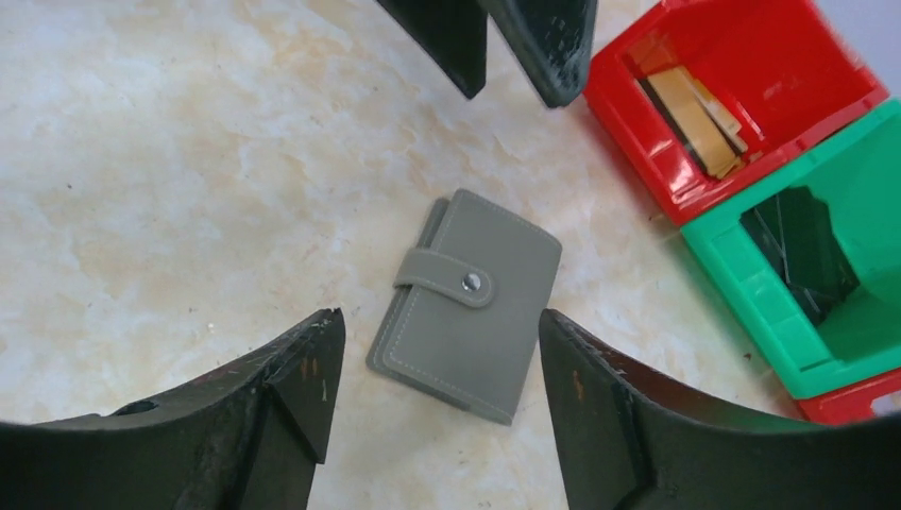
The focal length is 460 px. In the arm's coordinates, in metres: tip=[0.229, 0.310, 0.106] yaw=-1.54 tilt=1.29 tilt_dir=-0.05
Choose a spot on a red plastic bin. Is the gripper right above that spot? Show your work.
Red plastic bin: at (759, 48)
Where the gripper would land: (396, 360)
Gap right in the picture ≈ 0.260 m
Gap up in the picture ≈ 0.246 m
Picture right, in the arm's axes = (cos(yaw), sin(yaw)) = (cos(-1.54), sin(-1.54)) = (0.031, -1.000)
Picture up, in the arm's axes = (-sin(yaw), cos(yaw)) = (1.000, 0.031)
Move = gap right × picture right + gap up × picture up = 0.260 × (0.031, -1.000) + 0.246 × (1.000, 0.031) = (0.254, -0.252) m
Target = tip + move = (0.229, 0.310) + (0.254, -0.252) = (0.483, 0.058) m
Distance to move = √(0.254² + (-0.252)²) = 0.358 m
Lined up (within 0.02 m)? 0.358 ≥ 0.02, so no
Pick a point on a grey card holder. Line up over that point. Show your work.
Grey card holder: at (474, 282)
Where the gripper would land: (396, 360)
Gap right in the picture ≈ 0.035 m
Gap up in the picture ≈ 0.040 m
Picture right, in the arm's axes = (cos(yaw), sin(yaw)) = (cos(-1.54), sin(-1.54)) = (0.031, -1.000)
Picture up, in the arm's axes = (-sin(yaw), cos(yaw)) = (1.000, 0.031)
Move = gap right × picture right + gap up × picture up = 0.035 × (0.031, -1.000) + 0.040 × (1.000, 0.031) = (0.041, -0.034) m
Target = tip + move = (0.229, 0.310) + (0.041, -0.034) = (0.270, 0.276) m
Distance to move = √(0.041² + (-0.034)²) = 0.053 m
Lined up already (within 0.02 m)? 0.053 ≥ 0.02, so no
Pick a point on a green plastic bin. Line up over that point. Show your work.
Green plastic bin: at (827, 355)
Where the gripper would land: (396, 360)
Gap right in the picture ≈ 0.243 m
Gap up in the picture ≈ 0.014 m
Picture right, in the arm's axes = (cos(yaw), sin(yaw)) = (cos(-1.54), sin(-1.54)) = (0.031, -1.000)
Picture up, in the arm's axes = (-sin(yaw), cos(yaw)) = (1.000, 0.031)
Move = gap right × picture right + gap up × picture up = 0.243 × (0.031, -1.000) + 0.014 × (1.000, 0.031) = (0.022, -0.243) m
Target = tip + move = (0.229, 0.310) + (0.022, -0.243) = (0.251, 0.067) m
Distance to move = √(0.022² + (-0.243)²) = 0.244 m
Lined up already (within 0.02 m)? 0.244 ≥ 0.02, so no
